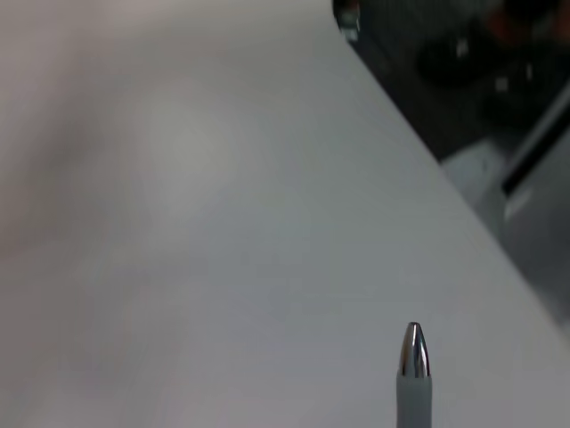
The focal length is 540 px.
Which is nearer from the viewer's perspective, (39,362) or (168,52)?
(39,362)

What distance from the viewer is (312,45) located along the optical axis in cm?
39.2

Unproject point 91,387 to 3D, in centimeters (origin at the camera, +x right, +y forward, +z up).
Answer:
(-9.9, 28.8, -9.0)

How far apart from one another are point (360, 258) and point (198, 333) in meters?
0.104

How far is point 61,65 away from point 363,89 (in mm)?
209

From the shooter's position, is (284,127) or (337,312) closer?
(337,312)

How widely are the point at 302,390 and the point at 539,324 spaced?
0.464 ft

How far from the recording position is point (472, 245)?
13.06 inches

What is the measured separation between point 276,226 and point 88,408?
14.3 cm

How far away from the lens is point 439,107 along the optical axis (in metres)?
1.039

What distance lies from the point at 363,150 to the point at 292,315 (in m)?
0.121

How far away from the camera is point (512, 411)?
29.2 centimetres

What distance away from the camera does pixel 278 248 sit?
0.325m

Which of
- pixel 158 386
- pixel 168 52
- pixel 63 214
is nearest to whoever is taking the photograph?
pixel 158 386

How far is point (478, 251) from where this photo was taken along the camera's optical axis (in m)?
0.330

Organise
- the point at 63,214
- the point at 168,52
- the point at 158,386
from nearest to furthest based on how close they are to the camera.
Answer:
the point at 158,386, the point at 63,214, the point at 168,52

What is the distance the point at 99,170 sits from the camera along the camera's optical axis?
34.3cm

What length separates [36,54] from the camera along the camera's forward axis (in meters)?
0.378

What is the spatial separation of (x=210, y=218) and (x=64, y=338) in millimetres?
105

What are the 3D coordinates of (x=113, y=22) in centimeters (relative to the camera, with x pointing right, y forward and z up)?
(-11.8, 39.2, 13.8)

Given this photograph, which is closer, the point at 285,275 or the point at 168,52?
the point at 285,275

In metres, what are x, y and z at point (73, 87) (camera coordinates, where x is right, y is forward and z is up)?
(-0.138, 0.368, 0.086)

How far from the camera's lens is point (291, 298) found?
0.312 m
